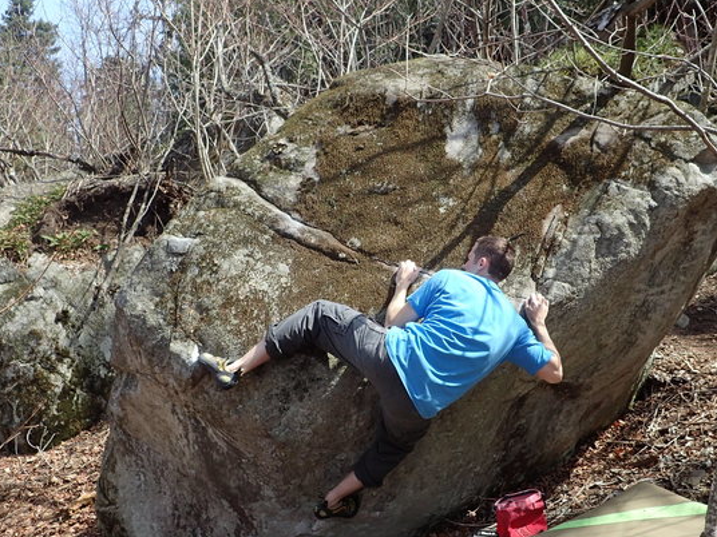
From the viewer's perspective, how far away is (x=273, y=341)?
4.12 metres

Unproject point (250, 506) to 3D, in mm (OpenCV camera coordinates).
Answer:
(-596, 1327, 4469)

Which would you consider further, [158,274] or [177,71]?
[177,71]

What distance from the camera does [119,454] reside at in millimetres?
5055

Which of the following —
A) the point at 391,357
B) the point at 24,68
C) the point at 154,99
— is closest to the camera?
the point at 391,357

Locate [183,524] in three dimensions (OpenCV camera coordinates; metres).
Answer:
(-1.02, 1.50, 4.75)

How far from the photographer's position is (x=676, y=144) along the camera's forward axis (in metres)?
4.54

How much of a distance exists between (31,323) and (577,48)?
18.8 ft

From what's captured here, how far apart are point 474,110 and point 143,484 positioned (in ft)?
9.96

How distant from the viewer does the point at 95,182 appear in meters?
8.85

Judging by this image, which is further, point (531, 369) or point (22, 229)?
point (22, 229)

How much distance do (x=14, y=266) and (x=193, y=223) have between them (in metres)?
4.13

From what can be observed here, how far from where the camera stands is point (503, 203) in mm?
4662

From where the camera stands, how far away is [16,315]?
776cm

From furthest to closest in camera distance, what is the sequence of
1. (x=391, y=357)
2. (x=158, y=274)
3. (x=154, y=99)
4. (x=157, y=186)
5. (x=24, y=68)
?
1. (x=24, y=68)
2. (x=154, y=99)
3. (x=157, y=186)
4. (x=158, y=274)
5. (x=391, y=357)

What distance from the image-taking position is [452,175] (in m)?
4.78

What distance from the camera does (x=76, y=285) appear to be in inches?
319

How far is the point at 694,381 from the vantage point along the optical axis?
18.6ft

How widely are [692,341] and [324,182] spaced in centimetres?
379

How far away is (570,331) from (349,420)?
1339 mm

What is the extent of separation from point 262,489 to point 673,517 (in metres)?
2.19

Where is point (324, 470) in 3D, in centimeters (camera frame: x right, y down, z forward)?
(-18, 110, 435)

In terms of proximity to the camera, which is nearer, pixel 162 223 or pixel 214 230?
pixel 214 230
